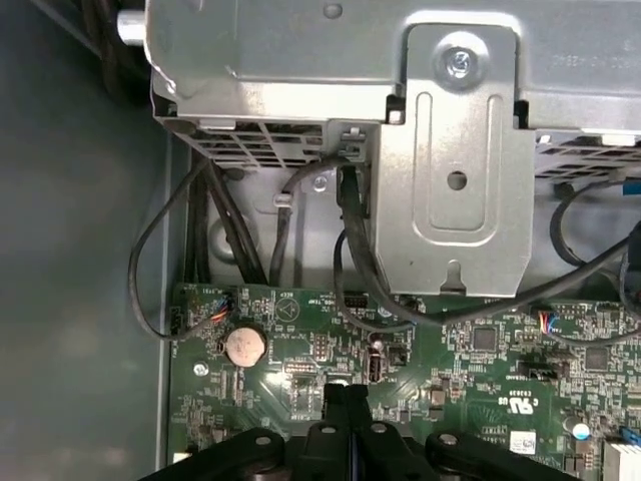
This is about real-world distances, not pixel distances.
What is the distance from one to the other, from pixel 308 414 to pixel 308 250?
8.6cm

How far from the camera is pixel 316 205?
219 mm

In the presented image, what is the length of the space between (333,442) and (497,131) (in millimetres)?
102

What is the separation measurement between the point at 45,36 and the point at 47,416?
0.365ft

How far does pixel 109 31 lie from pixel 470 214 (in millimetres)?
123

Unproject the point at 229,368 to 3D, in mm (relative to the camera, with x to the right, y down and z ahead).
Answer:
(-46, 64, 206)

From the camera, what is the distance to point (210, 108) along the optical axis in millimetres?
126

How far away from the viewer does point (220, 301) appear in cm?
20.6

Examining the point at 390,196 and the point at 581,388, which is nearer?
the point at 390,196

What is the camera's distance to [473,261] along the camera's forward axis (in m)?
0.122

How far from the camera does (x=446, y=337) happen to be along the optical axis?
0.204 metres

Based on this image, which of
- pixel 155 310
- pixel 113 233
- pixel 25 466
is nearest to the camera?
pixel 25 466

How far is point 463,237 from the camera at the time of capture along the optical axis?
0.122 metres

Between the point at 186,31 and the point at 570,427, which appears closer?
the point at 186,31

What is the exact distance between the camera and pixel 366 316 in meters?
0.205

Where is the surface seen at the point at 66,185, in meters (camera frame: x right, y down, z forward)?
(-0.079, -0.019, 0.123)

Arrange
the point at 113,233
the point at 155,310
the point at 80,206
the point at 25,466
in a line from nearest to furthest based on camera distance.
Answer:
1. the point at 25,466
2. the point at 80,206
3. the point at 113,233
4. the point at 155,310

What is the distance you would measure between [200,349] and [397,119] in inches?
5.94

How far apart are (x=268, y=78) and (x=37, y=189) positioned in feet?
0.245

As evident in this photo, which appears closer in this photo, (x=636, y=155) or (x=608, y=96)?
(x=608, y=96)

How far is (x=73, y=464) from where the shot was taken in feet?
0.436

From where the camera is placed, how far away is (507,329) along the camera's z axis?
0.668 ft

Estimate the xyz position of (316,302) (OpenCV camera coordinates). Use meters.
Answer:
(-0.001, 0.029, 0.206)
